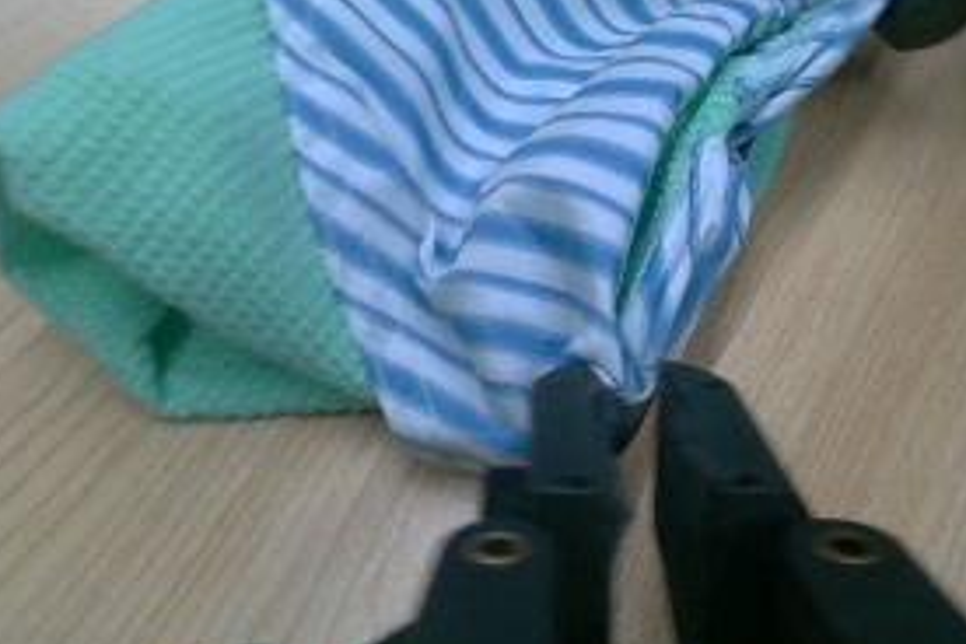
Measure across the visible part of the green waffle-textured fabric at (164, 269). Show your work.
True size ≈ 6.1 cm
Opposite edges: (114, 30), (195, 414)
Size in the image = √((195 − 114)² + (414 − 30)²) = 392 px
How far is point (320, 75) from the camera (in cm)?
11.5
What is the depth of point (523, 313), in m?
0.106
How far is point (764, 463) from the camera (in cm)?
7.8
